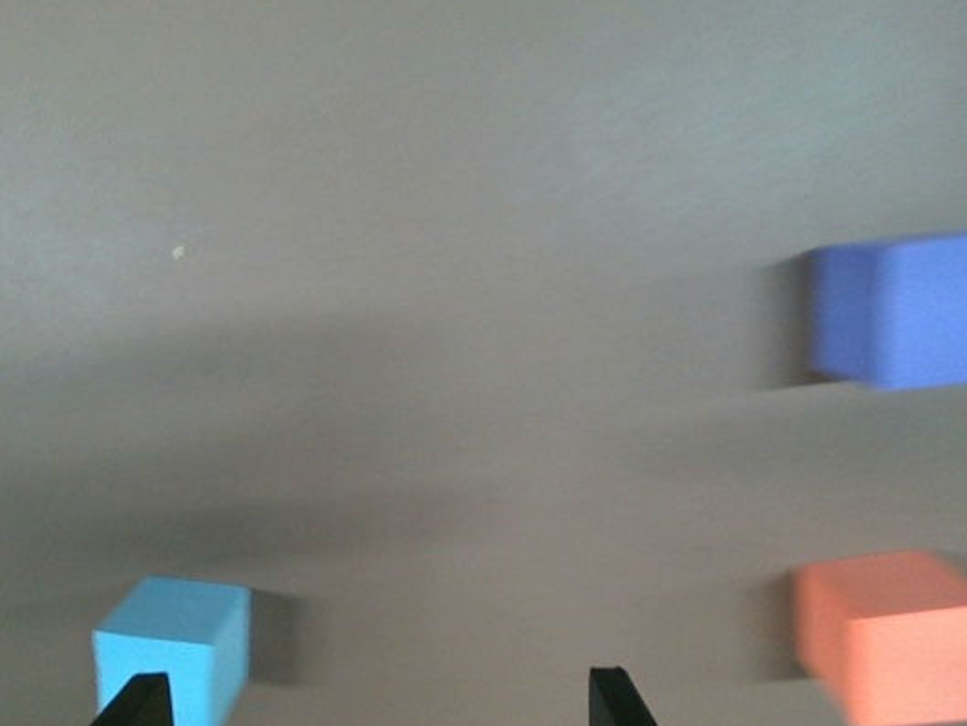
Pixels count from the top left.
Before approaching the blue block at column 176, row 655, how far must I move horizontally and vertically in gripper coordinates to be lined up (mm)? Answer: Left: 107mm / down: 68mm.
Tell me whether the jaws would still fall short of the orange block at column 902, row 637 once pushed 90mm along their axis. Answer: Yes.
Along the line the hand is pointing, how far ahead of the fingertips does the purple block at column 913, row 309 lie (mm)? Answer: 125mm.
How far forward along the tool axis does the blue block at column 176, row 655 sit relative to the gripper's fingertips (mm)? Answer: 162mm.
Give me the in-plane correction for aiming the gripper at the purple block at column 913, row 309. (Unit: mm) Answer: Right: 205mm / up: 92mm.
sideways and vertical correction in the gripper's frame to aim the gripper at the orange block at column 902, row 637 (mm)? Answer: Right: 228mm / down: 55mm.
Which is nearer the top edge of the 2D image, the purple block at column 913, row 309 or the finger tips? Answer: The purple block at column 913, row 309.
